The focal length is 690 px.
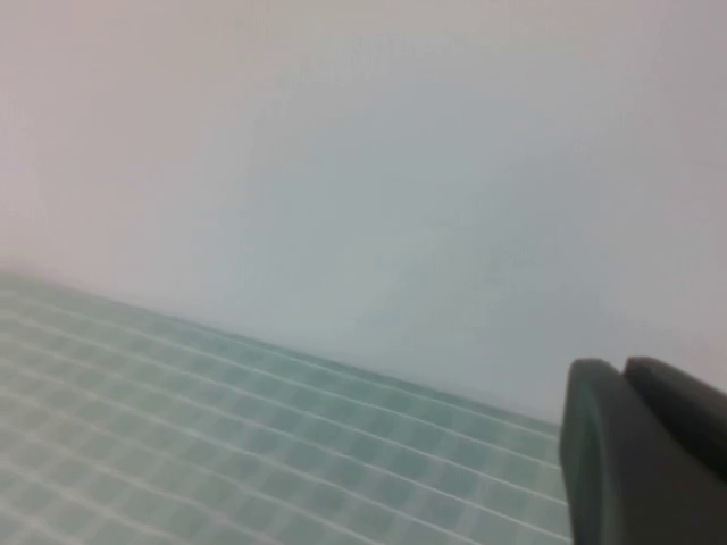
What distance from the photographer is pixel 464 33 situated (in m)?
0.549

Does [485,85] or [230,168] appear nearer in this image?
[485,85]

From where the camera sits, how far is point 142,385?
31.84 inches

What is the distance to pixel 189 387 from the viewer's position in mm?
803

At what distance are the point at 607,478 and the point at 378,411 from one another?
27.74 inches

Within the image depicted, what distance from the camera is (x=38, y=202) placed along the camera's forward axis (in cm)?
89.8

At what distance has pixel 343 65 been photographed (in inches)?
24.02

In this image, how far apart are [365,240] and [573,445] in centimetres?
59.9

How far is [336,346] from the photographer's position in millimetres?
804

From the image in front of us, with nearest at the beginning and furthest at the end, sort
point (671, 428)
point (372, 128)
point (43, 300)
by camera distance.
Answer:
point (671, 428) < point (372, 128) < point (43, 300)

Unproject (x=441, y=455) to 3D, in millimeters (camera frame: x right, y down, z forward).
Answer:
(80, 169, 692)

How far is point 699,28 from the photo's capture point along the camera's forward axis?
0.475 metres

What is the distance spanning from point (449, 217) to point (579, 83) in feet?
0.556

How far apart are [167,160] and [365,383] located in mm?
336

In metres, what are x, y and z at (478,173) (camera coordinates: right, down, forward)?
(0.103, -0.101, 0.607)

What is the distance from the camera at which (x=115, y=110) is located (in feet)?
2.496

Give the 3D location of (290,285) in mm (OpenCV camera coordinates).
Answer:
(-82, -2, 789)

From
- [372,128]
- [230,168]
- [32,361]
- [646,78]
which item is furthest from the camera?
[32,361]

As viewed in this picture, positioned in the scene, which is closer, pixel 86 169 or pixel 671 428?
pixel 671 428

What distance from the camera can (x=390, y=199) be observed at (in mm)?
665

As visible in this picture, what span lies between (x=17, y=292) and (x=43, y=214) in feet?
0.534

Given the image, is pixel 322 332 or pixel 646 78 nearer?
pixel 646 78

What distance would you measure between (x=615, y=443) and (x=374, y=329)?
68.9 cm
